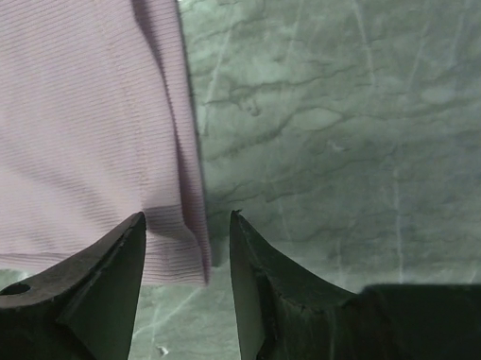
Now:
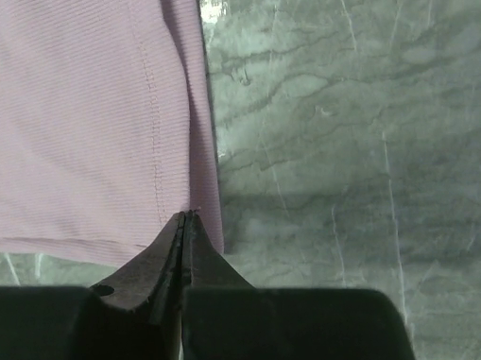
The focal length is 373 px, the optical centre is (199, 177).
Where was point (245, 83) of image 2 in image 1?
[253, 113]
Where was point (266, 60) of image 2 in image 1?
[278, 90]
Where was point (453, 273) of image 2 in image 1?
hidden
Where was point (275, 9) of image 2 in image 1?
[290, 38]
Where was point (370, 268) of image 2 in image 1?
hidden
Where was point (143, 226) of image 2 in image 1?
hidden
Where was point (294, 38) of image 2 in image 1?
[309, 69]
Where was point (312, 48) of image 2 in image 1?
[327, 81]
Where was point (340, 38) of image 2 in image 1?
[358, 72]
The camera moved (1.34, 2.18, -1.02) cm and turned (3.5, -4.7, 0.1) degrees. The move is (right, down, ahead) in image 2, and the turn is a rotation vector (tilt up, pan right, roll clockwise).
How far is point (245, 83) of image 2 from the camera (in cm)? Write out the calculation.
Match in image 1: (253, 113)
Lens distortion: small
Corrected for the turn = (253, 113) rotated by (-3.5, 4.7, -0.1) degrees = (284, 135)
Disparity in y = 135 − 83 = 52 px
Pixels from centre = 135 − 177 = -42 px
Depth = (focal length × move down − pixels from centre × move ahead) ÷ disparity = (373 × 2.18 − (-42) × (-1.02)) ÷ 52 = (813.14 − 42.84) ÷ 52 = 770.3 ÷ 52 = 14.8 cm
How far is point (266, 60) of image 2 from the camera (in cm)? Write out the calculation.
Match in image 1: (278, 90)
Lens distortion: small
Corrected for the turn = (278, 90) rotated by (-3.5, 4.7, -0.1) degrees = (309, 112)
Disparity in y = 112 − 60 = 52 px
Pixels from centre = 112 − 177 = -65 px
Depth = (focal length × move down − pixels from centre × move ahead) ÷ disparity = (373 × 2.18 − (-65) × (-1.02)) ÷ 52 = (813.14 − 66.3) ÷ 52 = 746.84 ÷ 52 = 14.4 cm
